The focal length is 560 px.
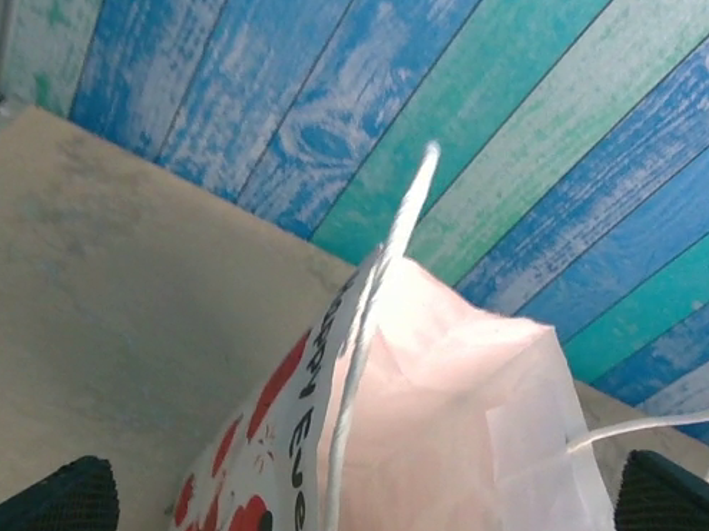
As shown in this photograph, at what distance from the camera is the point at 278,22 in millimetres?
519

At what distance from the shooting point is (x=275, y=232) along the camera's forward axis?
0.632 m

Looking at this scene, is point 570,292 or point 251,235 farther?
point 570,292

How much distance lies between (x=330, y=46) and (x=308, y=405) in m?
0.421

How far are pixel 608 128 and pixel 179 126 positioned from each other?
439mm

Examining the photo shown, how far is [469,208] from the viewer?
63.7 centimetres

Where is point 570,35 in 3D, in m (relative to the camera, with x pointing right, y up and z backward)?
(0.197, 0.210, -0.513)

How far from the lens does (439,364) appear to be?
0.957ft

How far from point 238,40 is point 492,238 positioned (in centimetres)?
34.9

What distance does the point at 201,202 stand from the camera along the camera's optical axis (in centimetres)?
59.9

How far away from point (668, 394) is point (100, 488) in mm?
906

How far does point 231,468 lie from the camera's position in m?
0.268

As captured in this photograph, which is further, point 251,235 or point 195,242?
point 251,235

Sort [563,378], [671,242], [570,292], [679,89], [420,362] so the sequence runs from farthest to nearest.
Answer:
[570,292] → [671,242] → [679,89] → [420,362] → [563,378]

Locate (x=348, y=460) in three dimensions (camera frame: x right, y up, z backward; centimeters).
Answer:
(-0.4, -12.9, -36.4)

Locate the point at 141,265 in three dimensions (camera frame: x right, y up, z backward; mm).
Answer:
(-191, 0, -503)

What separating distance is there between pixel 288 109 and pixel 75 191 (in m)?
0.217

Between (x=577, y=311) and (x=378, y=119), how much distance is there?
14.60 inches

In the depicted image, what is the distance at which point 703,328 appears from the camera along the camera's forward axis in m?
0.733

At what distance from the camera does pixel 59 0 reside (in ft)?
1.685

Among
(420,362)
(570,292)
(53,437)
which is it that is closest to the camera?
(420,362)

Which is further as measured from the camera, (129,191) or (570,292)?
(570,292)

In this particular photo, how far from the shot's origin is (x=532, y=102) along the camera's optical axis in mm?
554
